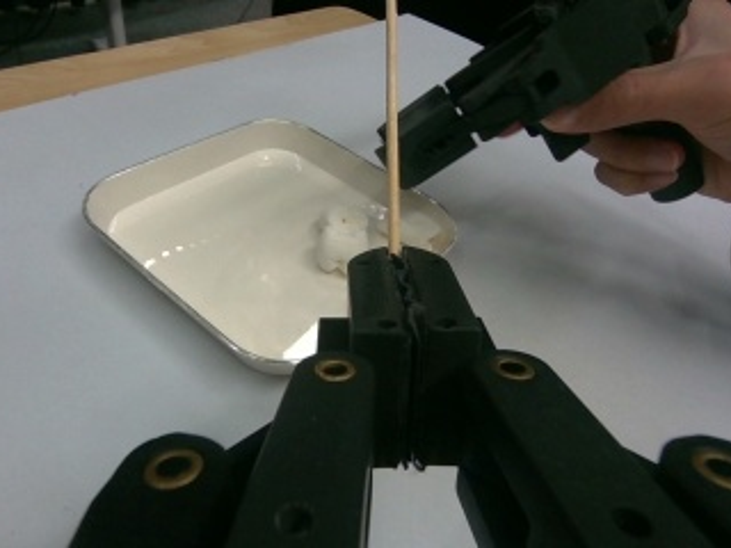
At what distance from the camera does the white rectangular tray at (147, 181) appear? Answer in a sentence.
In camera coordinates, the white rectangular tray at (147, 181) has a depth of 264mm.

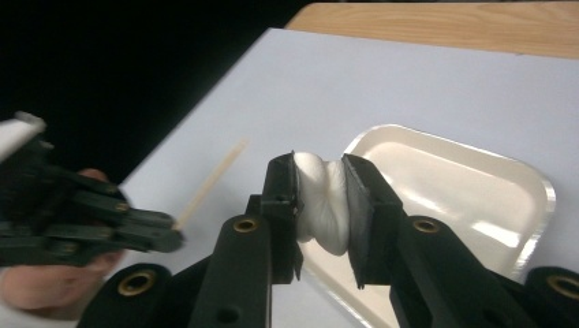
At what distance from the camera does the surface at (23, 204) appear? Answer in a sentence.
In camera coordinates, the surface at (23, 204) has a depth of 196mm.

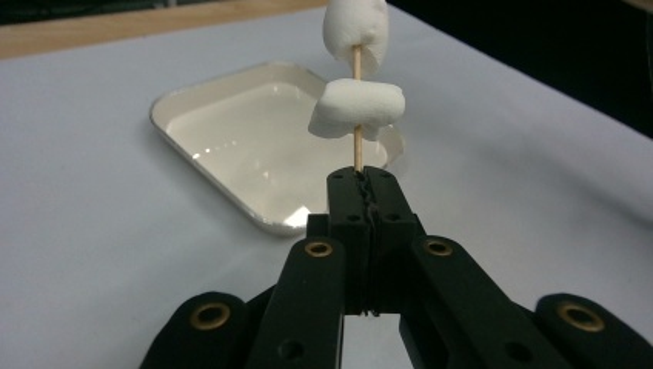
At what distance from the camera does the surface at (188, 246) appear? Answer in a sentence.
In camera coordinates, the surface at (188, 246) has a depth of 187mm.

